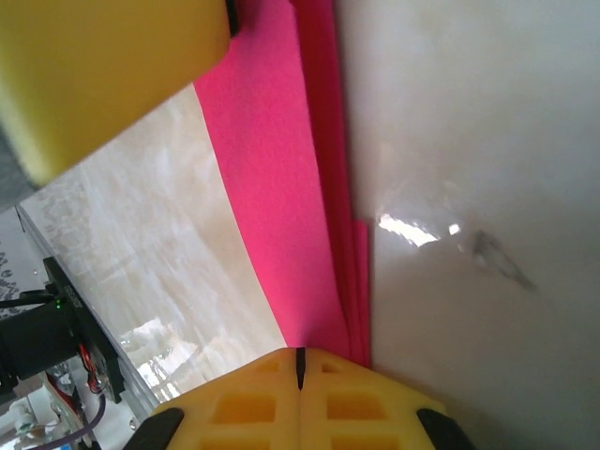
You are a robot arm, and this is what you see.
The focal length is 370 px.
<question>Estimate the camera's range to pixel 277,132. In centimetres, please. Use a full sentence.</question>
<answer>Pixel 277,132 lies at roughly 7.3 cm from the camera.</answer>
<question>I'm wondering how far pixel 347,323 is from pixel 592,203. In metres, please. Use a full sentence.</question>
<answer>Going straight from pixel 592,203 to pixel 347,323 covers 0.048 m.</answer>
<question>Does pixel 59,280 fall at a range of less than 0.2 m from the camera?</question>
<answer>No</answer>
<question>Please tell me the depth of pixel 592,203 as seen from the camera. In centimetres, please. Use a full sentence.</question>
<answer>Relative to the camera, pixel 592,203 sits at a depth of 4.5 cm.</answer>
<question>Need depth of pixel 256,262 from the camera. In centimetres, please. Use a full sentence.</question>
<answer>The distance between the lens and pixel 256,262 is 9.8 cm.</answer>
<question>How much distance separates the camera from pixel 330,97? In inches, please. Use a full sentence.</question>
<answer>The distance between the lens and pixel 330,97 is 2.5 in.</answer>
